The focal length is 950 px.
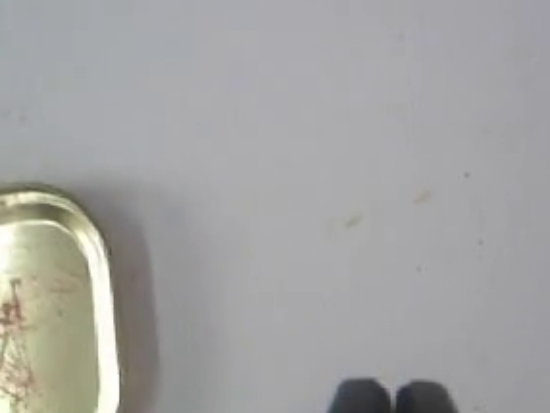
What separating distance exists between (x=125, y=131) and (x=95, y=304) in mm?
51

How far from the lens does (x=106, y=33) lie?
0.293 m

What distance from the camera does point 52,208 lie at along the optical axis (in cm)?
28.8

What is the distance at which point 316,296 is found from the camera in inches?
10.50

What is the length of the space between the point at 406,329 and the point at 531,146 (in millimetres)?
62

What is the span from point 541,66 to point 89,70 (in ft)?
0.436

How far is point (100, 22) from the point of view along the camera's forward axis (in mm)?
294

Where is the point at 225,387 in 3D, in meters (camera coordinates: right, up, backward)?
(-0.014, -0.051, -0.269)

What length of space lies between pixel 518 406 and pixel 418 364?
0.029 m

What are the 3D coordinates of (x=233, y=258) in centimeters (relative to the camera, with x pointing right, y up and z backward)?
(-1.2, -1.5, -27.4)

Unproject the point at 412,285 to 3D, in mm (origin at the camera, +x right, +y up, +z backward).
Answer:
(38, -22, -261)

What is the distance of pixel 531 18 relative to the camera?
26.3 cm

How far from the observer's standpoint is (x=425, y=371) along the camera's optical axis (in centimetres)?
25.6

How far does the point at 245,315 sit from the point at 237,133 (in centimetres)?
5.3

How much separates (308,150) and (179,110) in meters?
0.041

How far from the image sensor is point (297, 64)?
0.911 feet

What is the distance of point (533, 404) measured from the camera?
0.815 feet

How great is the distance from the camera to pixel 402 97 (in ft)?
0.882
